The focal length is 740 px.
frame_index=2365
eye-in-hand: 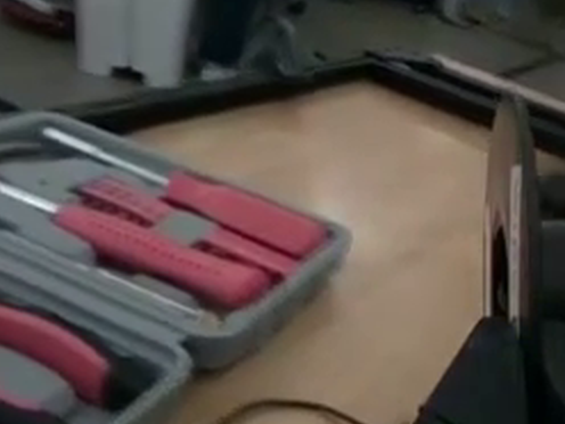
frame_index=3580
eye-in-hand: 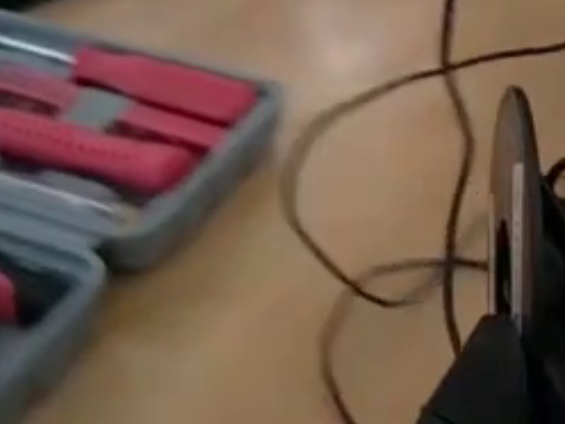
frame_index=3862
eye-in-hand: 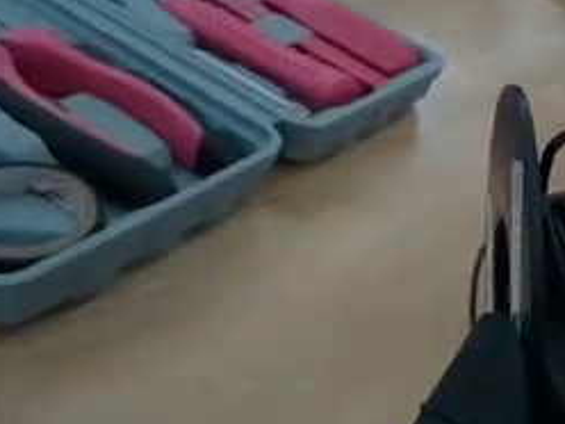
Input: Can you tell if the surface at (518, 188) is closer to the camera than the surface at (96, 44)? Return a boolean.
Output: true
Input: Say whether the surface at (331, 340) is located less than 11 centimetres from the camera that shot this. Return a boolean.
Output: false
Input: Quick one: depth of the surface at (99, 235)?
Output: 22.5 centimetres
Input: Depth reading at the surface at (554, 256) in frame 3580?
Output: 12.0 centimetres
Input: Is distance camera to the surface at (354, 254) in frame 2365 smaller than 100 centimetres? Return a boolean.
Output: true
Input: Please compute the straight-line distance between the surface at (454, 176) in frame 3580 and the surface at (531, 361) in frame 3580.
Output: 25.9 centimetres
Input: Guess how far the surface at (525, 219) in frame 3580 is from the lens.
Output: 10.8 centimetres
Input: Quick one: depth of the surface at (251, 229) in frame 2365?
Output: 38.4 centimetres
